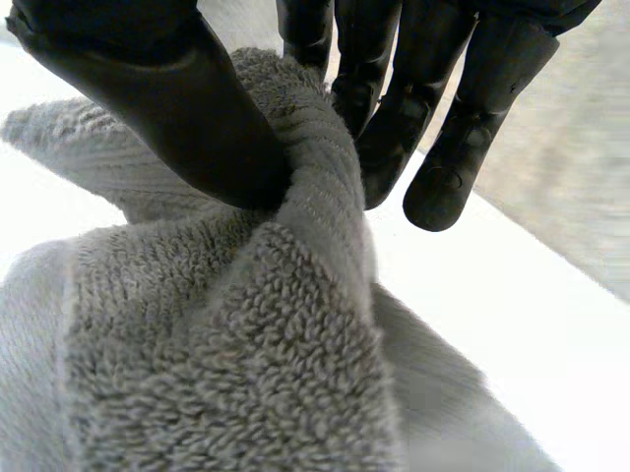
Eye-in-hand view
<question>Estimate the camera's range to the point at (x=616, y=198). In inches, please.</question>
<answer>20.9 inches</answer>
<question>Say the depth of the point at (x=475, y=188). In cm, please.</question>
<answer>66.7 centimeters</answer>
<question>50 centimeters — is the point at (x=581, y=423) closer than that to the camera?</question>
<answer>yes</answer>
